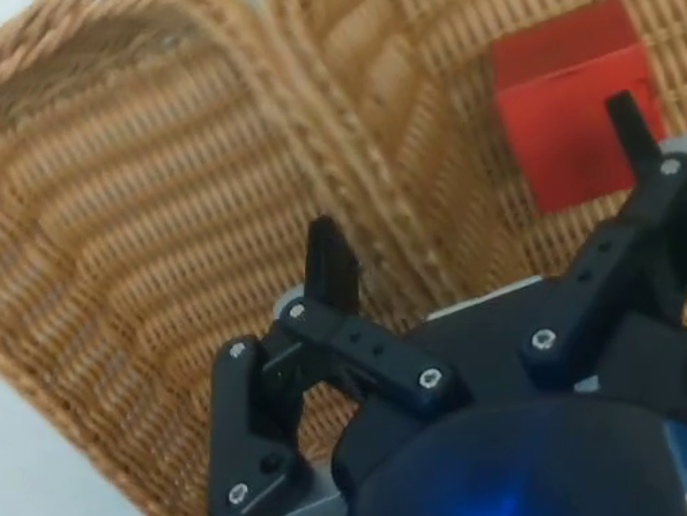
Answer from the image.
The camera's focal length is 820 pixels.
sensor-to-cube at (568, 99) distance	26.6 centimeters
point (246, 143) or point (173, 3) in front	point (173, 3)
3D dist point (547, 93) to point (47, 397)	26.7 centimeters
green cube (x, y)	not in this picture
